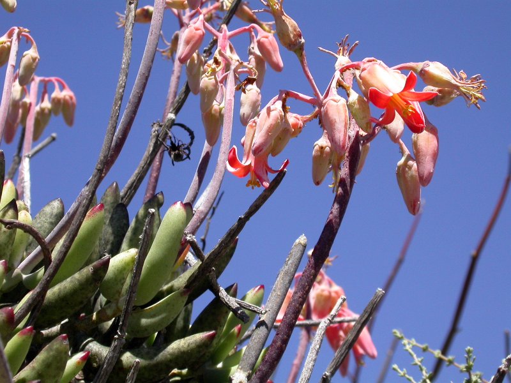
1. How much length does the flower bud near [426, 152] have? (Unit: cm)
2.4 centimetres
2. depth from camera for the thin dry stick near [233, 232]
(Unit: cm)
36.1 centimetres
3. how far away is the flower bud near [426, 152] from the camera in this shot
(Unit: cm)
37.8 centimetres
4. What width must the gripper clear to close on the flower bud near [426, 152]? (Unit: cm)
0.9 centimetres
